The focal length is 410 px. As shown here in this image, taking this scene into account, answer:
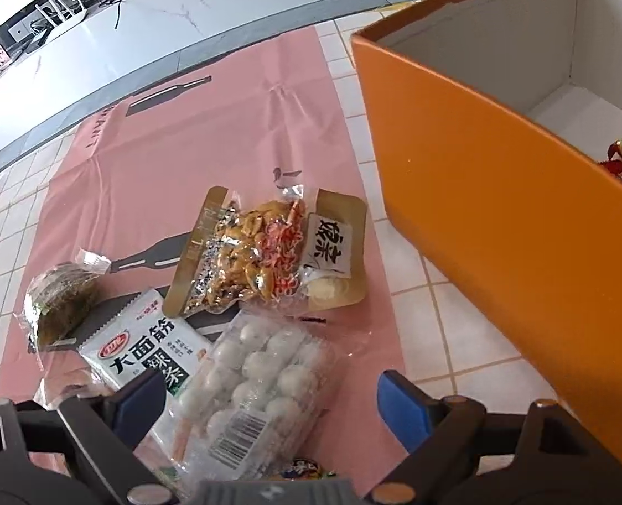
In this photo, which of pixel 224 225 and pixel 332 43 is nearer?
pixel 224 225

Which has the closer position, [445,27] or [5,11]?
[445,27]

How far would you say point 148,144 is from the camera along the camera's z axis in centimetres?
34.4

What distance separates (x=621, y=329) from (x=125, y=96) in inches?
62.26

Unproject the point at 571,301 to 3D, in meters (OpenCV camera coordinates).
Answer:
(0.089, 0.015, 0.120)

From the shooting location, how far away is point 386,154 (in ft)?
0.602

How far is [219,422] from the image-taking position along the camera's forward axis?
0.511 feet

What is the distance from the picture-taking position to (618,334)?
10.3 centimetres

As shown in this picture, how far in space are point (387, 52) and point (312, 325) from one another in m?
0.134

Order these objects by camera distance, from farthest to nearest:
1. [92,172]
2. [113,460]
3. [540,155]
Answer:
[92,172], [540,155], [113,460]

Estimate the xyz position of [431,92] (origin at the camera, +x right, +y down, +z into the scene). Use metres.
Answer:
(0.040, -0.052, 0.125)

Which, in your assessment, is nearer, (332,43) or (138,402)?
(138,402)

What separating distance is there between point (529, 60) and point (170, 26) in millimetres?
1499

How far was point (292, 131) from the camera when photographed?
0.986 feet

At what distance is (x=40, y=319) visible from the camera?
22.7cm

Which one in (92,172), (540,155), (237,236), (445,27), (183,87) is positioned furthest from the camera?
(183,87)

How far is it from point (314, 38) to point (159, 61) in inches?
51.94

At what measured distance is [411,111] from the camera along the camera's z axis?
143mm

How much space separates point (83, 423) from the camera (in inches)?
2.83

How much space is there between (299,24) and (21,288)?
132.0 centimetres

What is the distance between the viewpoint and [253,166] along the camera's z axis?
28.9 cm

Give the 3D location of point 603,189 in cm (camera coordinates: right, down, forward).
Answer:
(7.3, -1.7, 8.4)

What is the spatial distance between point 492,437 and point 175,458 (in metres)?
0.133
